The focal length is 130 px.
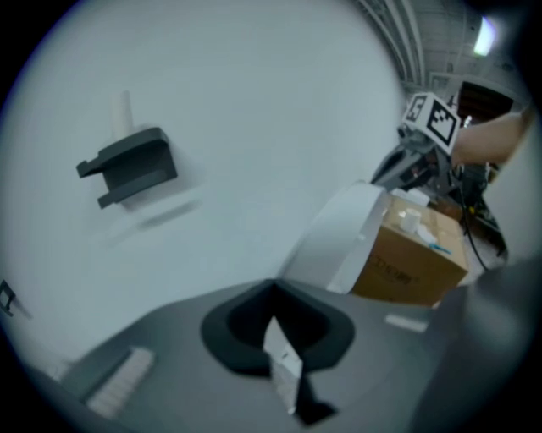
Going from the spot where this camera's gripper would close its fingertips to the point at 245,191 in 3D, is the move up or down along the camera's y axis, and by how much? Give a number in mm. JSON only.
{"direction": "up", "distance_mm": 127}

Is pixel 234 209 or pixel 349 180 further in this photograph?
pixel 349 180

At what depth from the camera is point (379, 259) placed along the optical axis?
588 mm

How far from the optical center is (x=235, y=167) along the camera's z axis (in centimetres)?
31.8

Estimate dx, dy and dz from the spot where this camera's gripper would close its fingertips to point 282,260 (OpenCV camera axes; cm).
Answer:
(4.0, 15.3, 48.1)

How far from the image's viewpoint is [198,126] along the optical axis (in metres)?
0.230

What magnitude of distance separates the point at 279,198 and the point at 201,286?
16.48 inches

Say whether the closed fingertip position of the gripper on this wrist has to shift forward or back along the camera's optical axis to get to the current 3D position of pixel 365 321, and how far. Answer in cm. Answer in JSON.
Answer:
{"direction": "back", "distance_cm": 6.9}

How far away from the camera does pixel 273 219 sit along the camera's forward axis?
0.463m

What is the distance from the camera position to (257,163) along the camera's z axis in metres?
0.350

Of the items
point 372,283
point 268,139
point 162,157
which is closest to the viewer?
point 162,157

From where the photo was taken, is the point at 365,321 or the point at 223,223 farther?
the point at 223,223

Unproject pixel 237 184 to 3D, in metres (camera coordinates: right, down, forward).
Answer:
(-0.097, -0.090, 0.340)

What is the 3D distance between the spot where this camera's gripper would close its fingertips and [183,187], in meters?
0.294

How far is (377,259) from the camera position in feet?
1.978

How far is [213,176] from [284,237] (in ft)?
1.184

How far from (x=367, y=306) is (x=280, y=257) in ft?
1.783

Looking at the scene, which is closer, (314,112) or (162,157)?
(162,157)

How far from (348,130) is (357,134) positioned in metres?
0.136

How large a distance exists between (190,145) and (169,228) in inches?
8.23

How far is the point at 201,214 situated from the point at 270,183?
22.4cm

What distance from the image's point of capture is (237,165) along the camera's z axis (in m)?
0.320

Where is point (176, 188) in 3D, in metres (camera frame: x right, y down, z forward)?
(-0.224, -0.068, 0.254)

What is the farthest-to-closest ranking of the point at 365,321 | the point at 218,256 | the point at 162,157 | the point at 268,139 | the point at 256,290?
1. the point at 218,256
2. the point at 268,139
3. the point at 162,157
4. the point at 256,290
5. the point at 365,321

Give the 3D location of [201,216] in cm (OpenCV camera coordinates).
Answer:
(-18.9, -0.3, 31.2)

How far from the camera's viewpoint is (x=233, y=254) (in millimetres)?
414

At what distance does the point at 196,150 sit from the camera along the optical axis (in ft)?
0.816
